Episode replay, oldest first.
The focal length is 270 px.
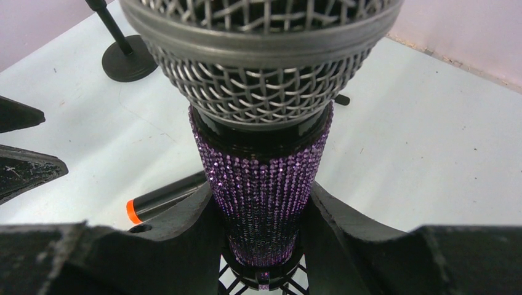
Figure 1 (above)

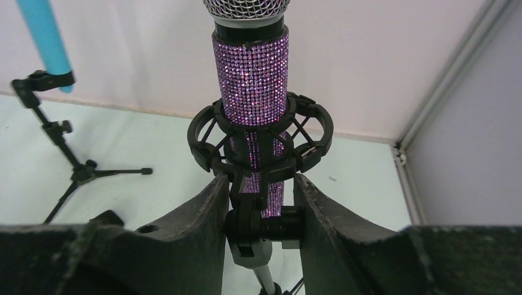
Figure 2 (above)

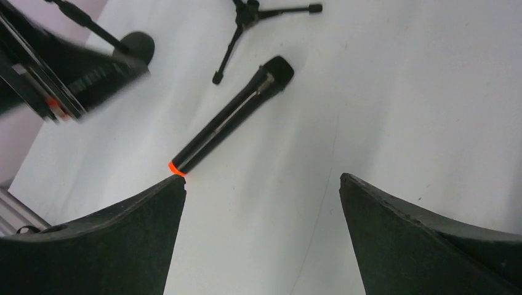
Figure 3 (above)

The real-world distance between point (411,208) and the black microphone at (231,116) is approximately thirty-three centimetres.
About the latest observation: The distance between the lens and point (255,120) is forty-two centimetres.
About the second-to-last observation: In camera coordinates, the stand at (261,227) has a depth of twelve centimetres.
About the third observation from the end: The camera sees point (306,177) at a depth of eight centimetres.
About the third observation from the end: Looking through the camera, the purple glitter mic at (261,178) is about seven centimetres away.
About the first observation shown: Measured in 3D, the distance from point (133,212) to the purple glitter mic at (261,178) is thirty-one centimetres.
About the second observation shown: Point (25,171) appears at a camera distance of fifty-three centimetres.
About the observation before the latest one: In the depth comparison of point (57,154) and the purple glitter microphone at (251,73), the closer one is the purple glitter microphone at (251,73).
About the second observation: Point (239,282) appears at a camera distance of forty-two centimetres.
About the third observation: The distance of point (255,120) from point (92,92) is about twenty-three centimetres.
